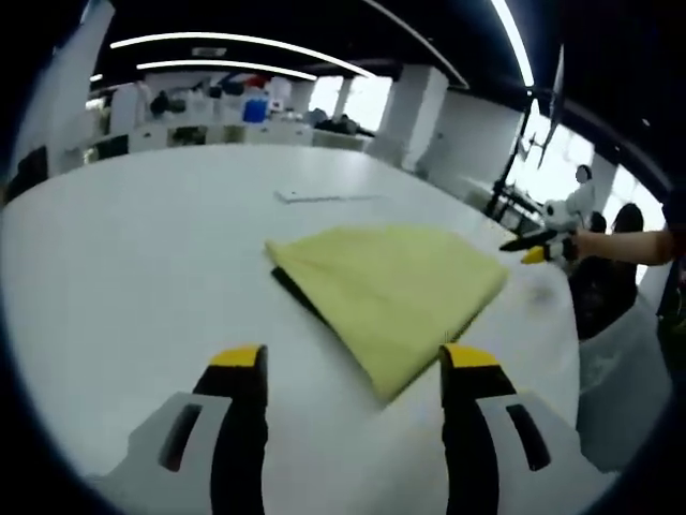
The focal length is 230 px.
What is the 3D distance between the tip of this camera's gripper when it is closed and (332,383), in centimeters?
5.0

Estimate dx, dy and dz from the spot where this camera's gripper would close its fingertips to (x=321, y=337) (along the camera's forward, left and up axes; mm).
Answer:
(54, 23, -19)

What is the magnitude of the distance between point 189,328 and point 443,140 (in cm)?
533.6

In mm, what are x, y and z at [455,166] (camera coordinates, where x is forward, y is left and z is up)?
(4272, -2210, 1843)

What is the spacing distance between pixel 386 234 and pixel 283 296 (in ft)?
0.700

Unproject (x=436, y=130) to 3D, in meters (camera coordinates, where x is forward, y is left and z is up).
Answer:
(4.352, -1.921, 2.766)

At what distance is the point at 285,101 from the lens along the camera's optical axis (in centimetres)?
455.7

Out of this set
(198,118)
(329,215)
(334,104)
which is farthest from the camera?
(334,104)

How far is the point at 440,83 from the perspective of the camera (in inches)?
129.21

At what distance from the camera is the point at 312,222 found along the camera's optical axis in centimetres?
34.3

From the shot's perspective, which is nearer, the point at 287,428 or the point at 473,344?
the point at 287,428

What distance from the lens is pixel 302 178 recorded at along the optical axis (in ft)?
1.693

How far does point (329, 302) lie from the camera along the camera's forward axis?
0.206 metres

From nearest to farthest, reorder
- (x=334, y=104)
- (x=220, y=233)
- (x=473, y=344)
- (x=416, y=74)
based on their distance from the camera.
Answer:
(x=473, y=344), (x=220, y=233), (x=416, y=74), (x=334, y=104)

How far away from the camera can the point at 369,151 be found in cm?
256.0

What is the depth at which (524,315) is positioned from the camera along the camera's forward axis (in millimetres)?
274

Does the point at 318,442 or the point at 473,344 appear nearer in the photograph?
the point at 318,442

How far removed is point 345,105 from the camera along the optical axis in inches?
202.52

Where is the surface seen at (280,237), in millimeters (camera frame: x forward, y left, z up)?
(286, 92, 20)

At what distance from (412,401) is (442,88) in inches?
197.19

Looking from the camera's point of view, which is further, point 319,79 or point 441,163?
point 319,79

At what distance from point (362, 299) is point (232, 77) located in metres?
6.669

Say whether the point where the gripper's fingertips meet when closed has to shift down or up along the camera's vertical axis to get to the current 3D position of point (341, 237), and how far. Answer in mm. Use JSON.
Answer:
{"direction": "up", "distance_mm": 72}

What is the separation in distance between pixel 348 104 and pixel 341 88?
23.74 inches

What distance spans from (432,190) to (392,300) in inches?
28.89

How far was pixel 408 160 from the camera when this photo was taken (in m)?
3.984

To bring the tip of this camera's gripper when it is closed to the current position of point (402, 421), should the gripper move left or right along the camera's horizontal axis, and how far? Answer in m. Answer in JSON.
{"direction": "right", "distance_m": 0.039}
